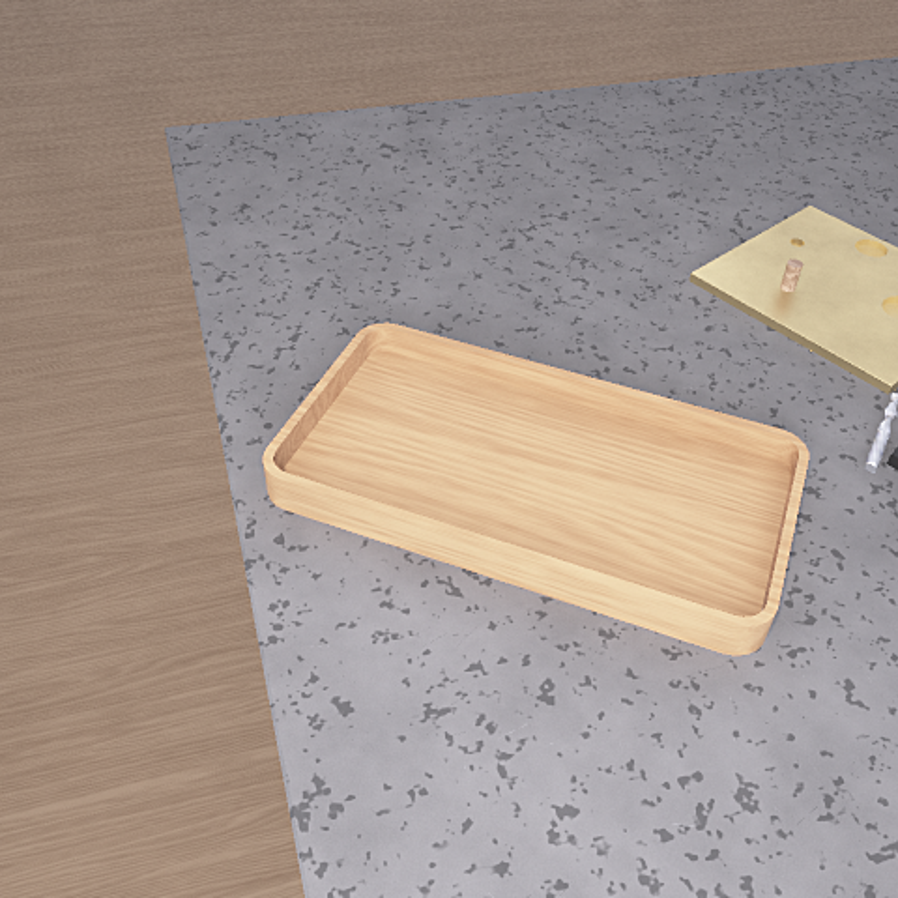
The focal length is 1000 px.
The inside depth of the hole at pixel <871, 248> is 0.6 cm.
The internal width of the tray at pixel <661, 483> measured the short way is 16.2 cm.
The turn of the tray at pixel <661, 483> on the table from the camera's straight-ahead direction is 69 deg.
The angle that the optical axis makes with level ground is 44 deg.
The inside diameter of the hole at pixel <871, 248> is 2.8 cm.
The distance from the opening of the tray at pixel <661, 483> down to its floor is 2.2 cm.
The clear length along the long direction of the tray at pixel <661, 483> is 31.5 cm.
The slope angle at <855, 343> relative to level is 0 deg.
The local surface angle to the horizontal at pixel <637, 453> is 0 deg.
